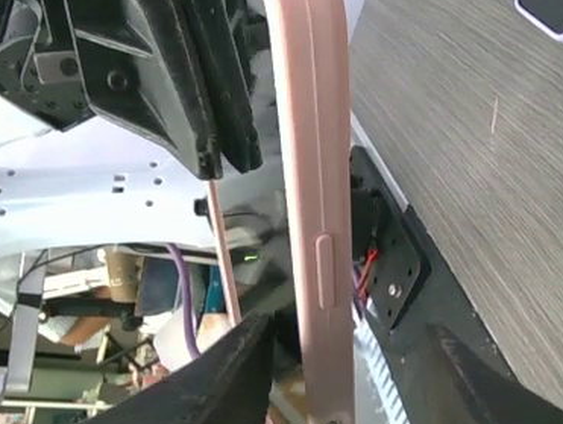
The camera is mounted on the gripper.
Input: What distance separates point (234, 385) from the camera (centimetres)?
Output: 9.7
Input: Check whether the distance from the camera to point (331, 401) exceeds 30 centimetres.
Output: no
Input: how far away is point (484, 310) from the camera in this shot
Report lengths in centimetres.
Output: 35.4
